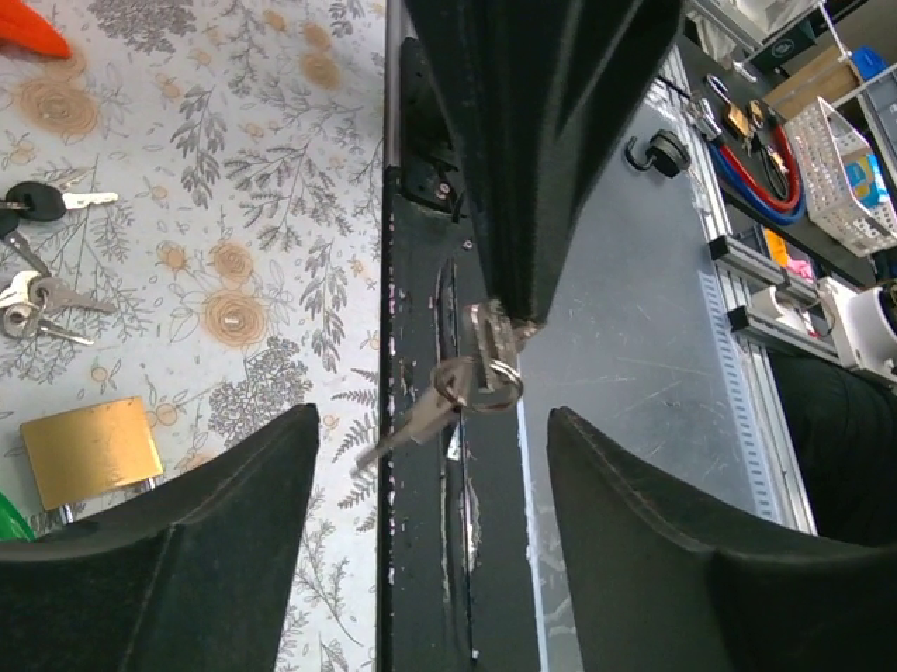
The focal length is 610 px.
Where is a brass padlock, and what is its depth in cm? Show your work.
Pixel: (89, 446)
Edges: (79, 409), (104, 492)
Apparent size = sqrt((104 - 79)**2 + (492 - 409)**2) = 87 px
Real size ~ 4.4 cm
Distance = focal length * real size / apparent size = 610 * 4.4 / 87 = 30.9 cm
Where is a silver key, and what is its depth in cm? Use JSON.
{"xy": [14, 295], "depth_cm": 32.2}
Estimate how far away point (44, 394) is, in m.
0.316
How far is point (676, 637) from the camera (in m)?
0.071
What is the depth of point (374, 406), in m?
0.430
